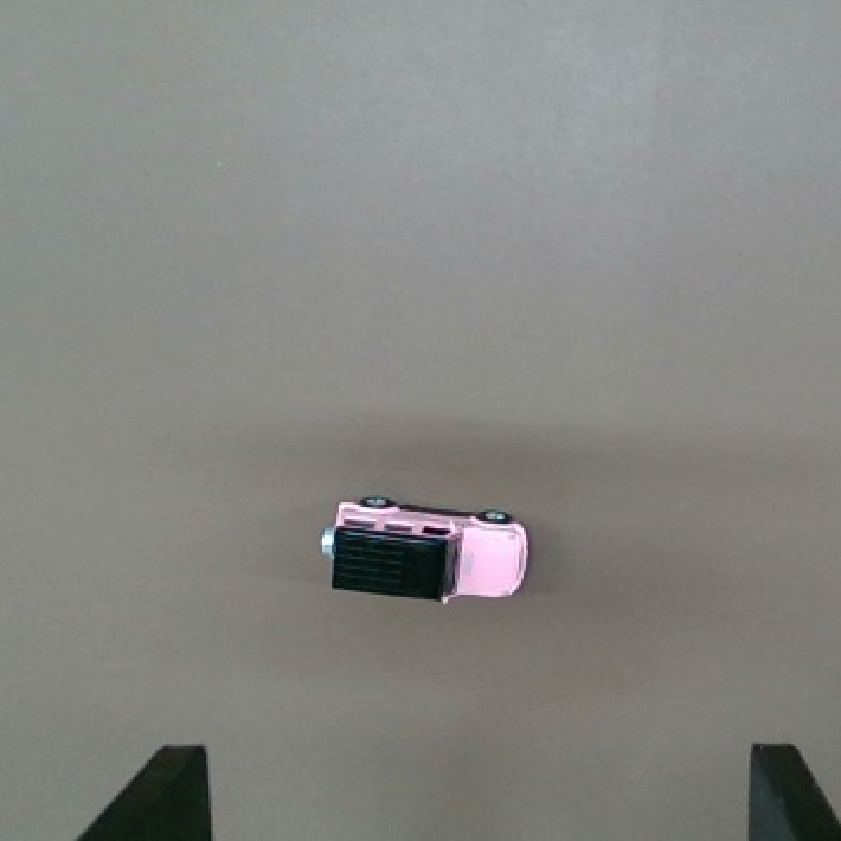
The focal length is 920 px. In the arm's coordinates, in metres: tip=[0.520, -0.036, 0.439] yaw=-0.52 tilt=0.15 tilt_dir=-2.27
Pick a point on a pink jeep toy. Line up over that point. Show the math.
Pink jeep toy: pixel (387, 548)
Spot straight below the gripper: (541, 354)
Error right in the picture: about -0.097 m
Error up in the picture: about -0.112 m
Picture right, in the arm's axes = (cos(yaw), sin(yaw)) = (cos(-0.52), sin(-0.52)) = (0.868, -0.497)
Picture up, in the arm's axes = (-sin(yaw), cos(yaw)) = (0.497, 0.868)
Move = error right * picture right + error up * picture up = -0.097 * (0.868, -0.497) + (-0.112) * (0.497, 0.868) = (-0.140, -0.049) m
Target = tip + move = (0.520, -0.036) + (-0.140, -0.049) = (0.380, -0.085) m
Length of the move = sqrt((-0.140)^2 + (-0.049)^2) = 0.148 m
Lined up before moving (within 0.02 m)? 0.148 >= 0.02, so no
